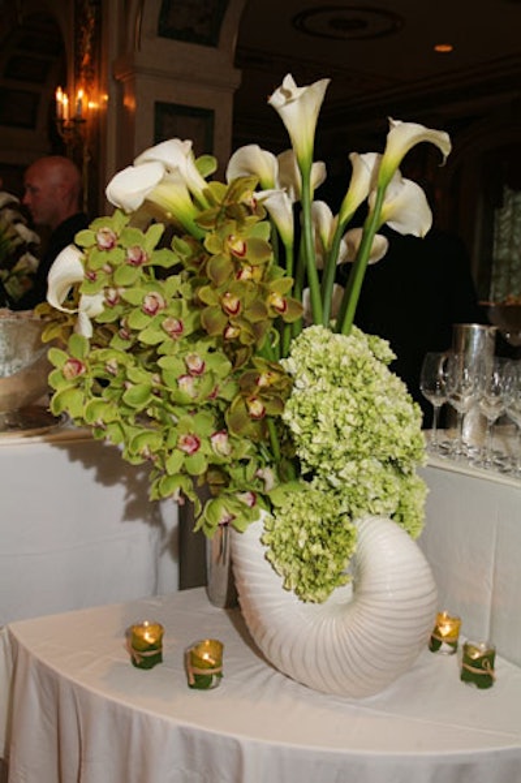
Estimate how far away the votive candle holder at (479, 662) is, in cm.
121.7
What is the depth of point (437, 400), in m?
1.654
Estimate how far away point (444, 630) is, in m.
1.312
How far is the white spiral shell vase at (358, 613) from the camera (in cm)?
112.6
